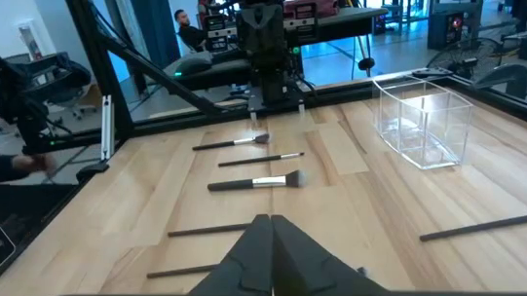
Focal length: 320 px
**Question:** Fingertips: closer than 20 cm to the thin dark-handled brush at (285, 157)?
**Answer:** no

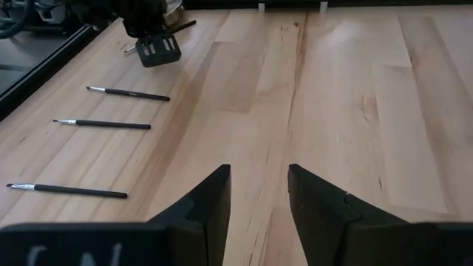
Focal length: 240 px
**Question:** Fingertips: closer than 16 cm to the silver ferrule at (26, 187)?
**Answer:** no

